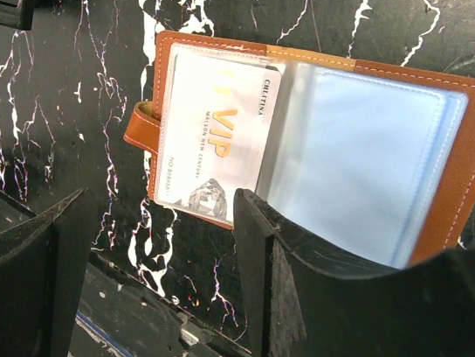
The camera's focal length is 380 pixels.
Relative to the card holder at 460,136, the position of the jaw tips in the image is lower.
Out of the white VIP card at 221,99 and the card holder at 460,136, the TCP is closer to the white VIP card.
